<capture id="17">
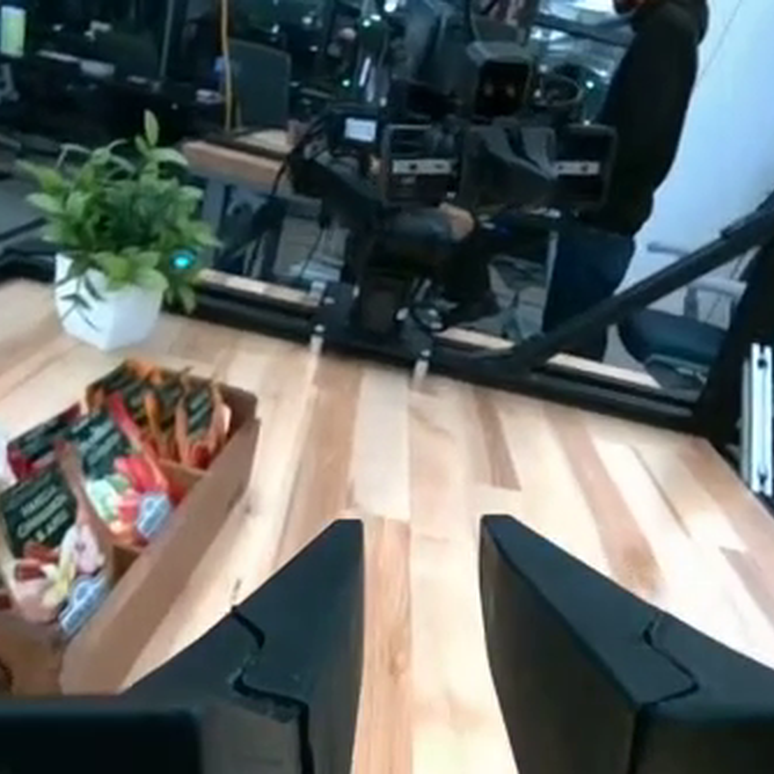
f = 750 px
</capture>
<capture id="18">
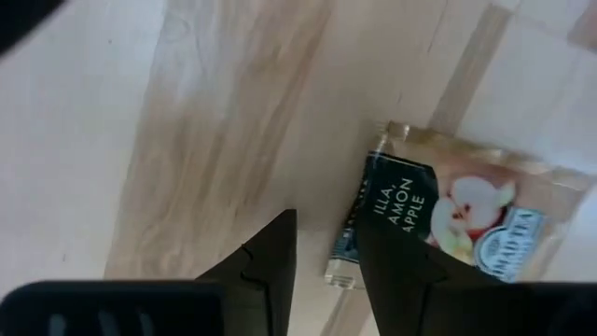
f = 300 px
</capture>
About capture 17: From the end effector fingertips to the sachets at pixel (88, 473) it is 0.26 metres.
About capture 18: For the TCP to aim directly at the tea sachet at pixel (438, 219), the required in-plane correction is 0.04 metres right and 0.00 metres up.
